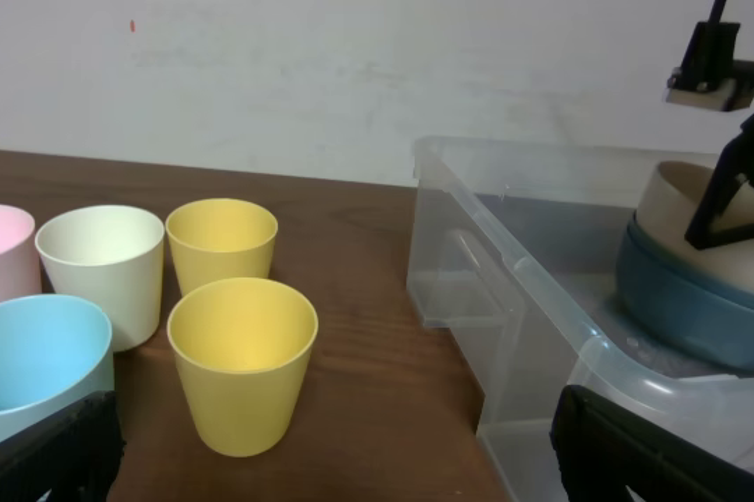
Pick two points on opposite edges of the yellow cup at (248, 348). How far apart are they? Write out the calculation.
Real size ≈ 9.9 cm
Edge pixels: (228, 279), (276, 443)
Size in the image = √((276 − 228)² + (443 − 279)²) = 171 px
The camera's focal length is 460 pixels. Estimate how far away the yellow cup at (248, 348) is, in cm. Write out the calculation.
Distance from the camera = focal length × real size ÷ size in the image = 460 × 9.9 ÷ 171 = 26.6 cm
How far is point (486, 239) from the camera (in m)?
0.240
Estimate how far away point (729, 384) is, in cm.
16.5
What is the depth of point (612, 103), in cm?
55.9
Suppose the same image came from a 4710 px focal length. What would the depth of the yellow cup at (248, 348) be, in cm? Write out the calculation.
Distance from the camera = focal length × real size ÷ size in the image = 4710 × 9.9 ÷ 171 = 272.7 cm
